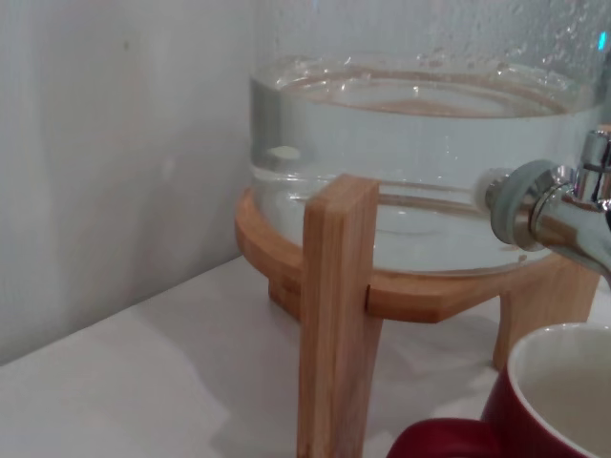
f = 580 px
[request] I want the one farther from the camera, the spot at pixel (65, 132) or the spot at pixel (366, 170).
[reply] the spot at pixel (65, 132)
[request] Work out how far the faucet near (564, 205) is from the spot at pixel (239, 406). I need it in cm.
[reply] 18.5 cm
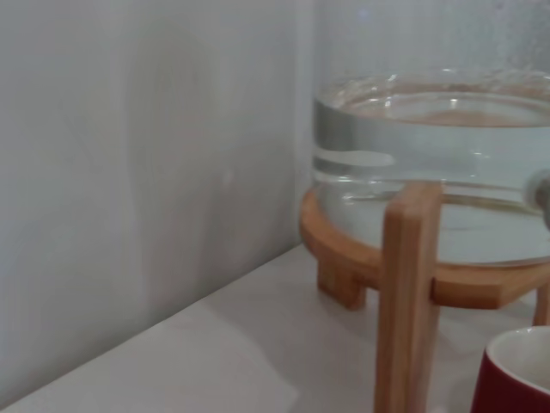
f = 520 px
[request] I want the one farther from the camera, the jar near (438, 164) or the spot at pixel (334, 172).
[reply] the spot at pixel (334, 172)
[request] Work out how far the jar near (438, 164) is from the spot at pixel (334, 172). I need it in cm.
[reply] 5.1 cm
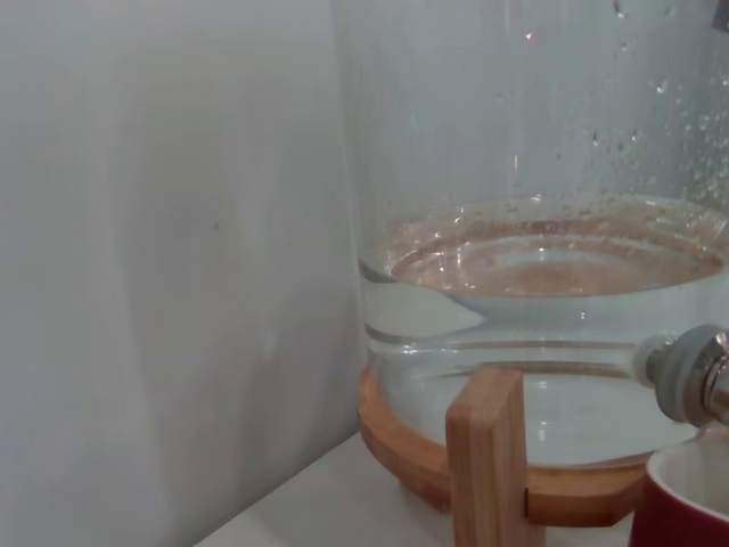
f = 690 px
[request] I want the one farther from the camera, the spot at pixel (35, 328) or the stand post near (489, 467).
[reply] the spot at pixel (35, 328)
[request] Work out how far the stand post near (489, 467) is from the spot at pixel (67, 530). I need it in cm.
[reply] 21.8 cm
